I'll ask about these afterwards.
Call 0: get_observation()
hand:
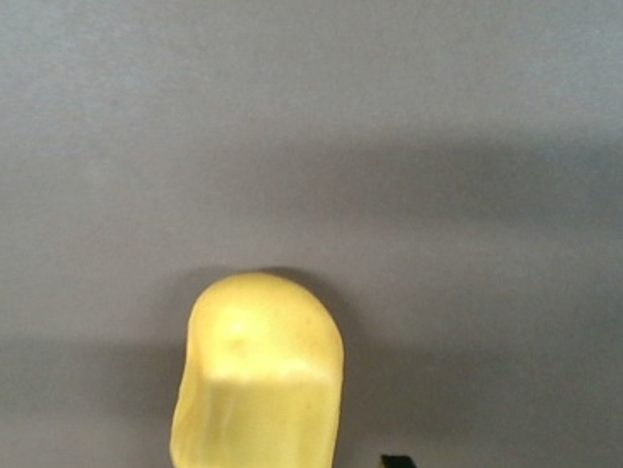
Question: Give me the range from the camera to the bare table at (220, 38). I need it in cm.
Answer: Its depth is about 23.3 centimeters.

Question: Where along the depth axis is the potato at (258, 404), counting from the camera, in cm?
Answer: That's 21.4 centimeters.

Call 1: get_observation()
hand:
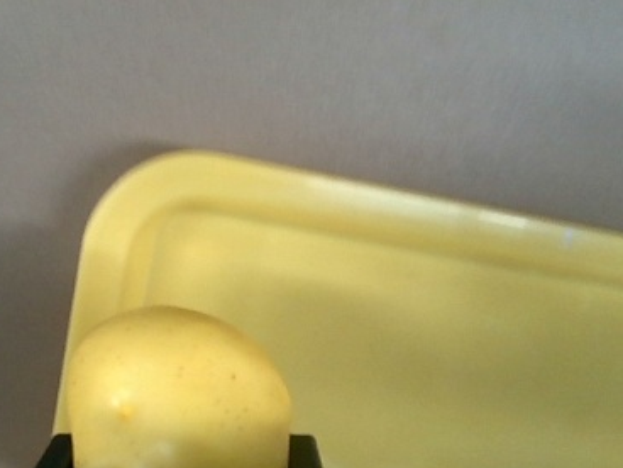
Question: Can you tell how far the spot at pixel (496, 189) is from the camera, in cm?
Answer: Maybe 25.5 centimeters.

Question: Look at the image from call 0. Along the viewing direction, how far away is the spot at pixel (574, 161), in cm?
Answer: I'd estimate 24.3 centimeters.

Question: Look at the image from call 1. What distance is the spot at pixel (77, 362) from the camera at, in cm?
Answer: It's about 14.7 centimeters away.

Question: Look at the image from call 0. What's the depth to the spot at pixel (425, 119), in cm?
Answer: It's roughly 23.9 centimeters from the lens.

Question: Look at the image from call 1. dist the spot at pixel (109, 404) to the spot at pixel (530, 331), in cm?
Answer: Best guess: 18.3 centimeters.

